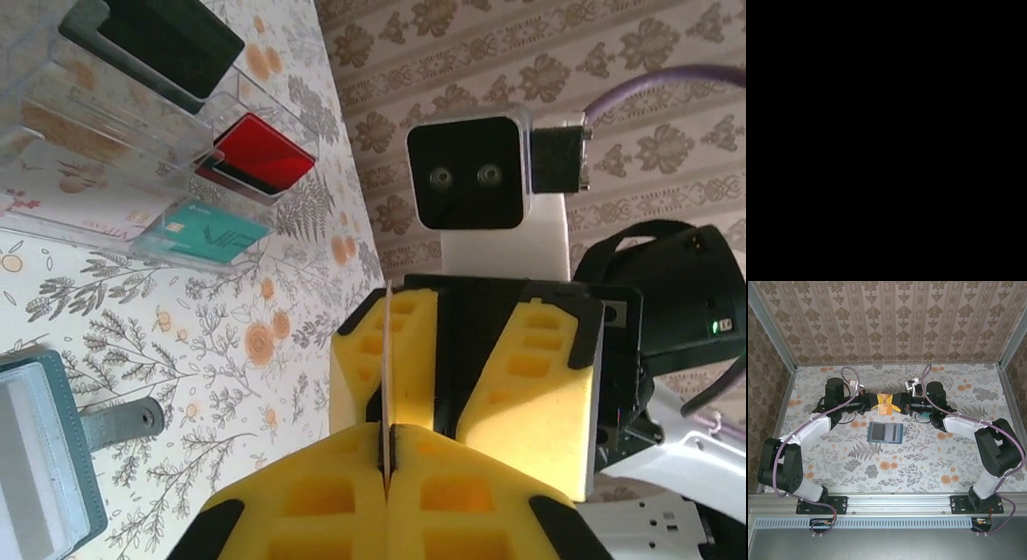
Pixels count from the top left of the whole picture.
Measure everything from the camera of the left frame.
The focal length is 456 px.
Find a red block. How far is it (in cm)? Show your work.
Pixel: (258, 153)
Opposite edges: (242, 184), (279, 132)
Size in the image = sqrt((279 - 242)^2 + (184 - 132)^2) = 64 px
Actual size: about 4.8 cm
Depth = focal length * actual size / size in the image = 456 * 4.8 / 64 = 34.2 cm
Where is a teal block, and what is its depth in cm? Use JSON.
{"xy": [204, 228], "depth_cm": 32.3}
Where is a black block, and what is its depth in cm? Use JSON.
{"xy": [153, 48], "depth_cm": 23.4}
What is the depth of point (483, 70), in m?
0.675
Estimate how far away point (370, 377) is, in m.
0.119
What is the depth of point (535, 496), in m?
0.062
